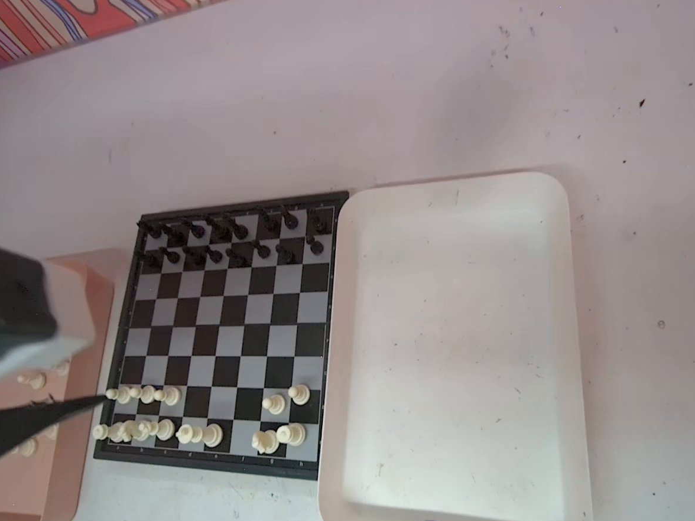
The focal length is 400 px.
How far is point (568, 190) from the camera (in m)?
0.349
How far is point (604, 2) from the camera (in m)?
0.387
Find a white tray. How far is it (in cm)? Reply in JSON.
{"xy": [453, 440], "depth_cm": 32.0}
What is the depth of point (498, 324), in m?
0.333
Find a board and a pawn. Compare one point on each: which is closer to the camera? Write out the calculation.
Board: at (224, 327), depth ≈ 38.6 cm
Pawn: at (276, 403), depth ≈ 34.4 cm
Comparison: 34.4 < 38.6
Closer: pawn
